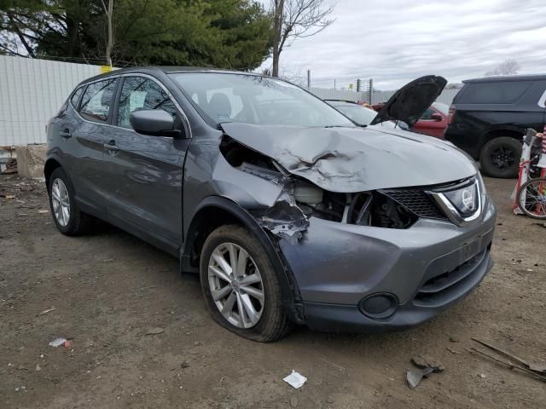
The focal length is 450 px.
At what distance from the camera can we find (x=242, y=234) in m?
2.66

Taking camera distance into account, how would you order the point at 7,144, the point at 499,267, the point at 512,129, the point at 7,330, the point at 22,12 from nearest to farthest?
the point at 7,330, the point at 499,267, the point at 512,129, the point at 7,144, the point at 22,12

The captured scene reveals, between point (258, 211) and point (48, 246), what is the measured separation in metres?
3.15

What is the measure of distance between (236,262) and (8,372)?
4.63 feet

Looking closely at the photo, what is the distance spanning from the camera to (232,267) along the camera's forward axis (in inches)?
110

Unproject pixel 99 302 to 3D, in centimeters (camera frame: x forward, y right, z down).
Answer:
(340, -131, 74)

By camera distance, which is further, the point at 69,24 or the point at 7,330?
the point at 69,24

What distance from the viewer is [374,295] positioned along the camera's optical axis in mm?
2322

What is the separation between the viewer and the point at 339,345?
2.79 m

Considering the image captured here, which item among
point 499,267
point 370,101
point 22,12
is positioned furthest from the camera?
point 370,101

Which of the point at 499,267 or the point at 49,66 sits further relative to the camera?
the point at 49,66

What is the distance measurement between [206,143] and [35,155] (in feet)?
23.2

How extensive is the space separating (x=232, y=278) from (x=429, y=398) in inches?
50.5

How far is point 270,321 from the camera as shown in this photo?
2.63m

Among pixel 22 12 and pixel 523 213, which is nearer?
pixel 523 213

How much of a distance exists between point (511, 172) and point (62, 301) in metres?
8.07

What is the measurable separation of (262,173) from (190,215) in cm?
68

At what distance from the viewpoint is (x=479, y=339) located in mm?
2844

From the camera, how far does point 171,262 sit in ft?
13.8

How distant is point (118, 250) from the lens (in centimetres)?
455

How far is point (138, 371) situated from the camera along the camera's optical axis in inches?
100.0

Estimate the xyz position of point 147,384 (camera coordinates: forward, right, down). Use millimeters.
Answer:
(2416, -676, 970)

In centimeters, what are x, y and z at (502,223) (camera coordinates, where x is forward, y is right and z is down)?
(557, 284, 24)
